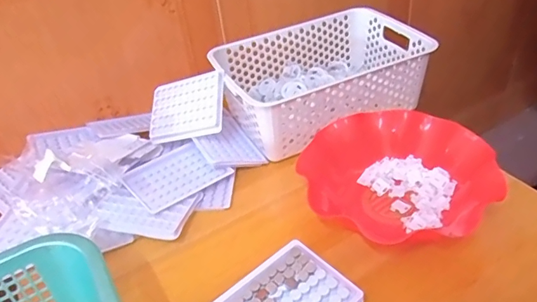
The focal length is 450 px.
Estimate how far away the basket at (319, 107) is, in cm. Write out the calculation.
Edges: (234, 117), (435, 39)
True size ≈ 34.3 cm
Apparent size = √((435 - 234)² + (117 - 39)²) = 216 px
Depth = focal length · true size / apparent size = 450 · 34.3 / 216 = 71.5 cm
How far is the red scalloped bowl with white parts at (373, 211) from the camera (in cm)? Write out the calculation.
Edges: (307, 194), (504, 173)
True size ≈ 24.8 cm
Apparent size = √((504 - 307)² + (194 - 173)²) = 198 px
Depth = focal length · true size / apparent size = 450 · 24.8 / 198 = 56.4 cm
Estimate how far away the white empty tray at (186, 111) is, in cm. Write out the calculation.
Edges: (151, 108), (222, 108)
True size ≈ 10.4 cm
Apparent size = 222 - 151 = 71 px
Depth = focal length · true size / apparent size = 450 · 10.4 / 71 = 65.9 cm
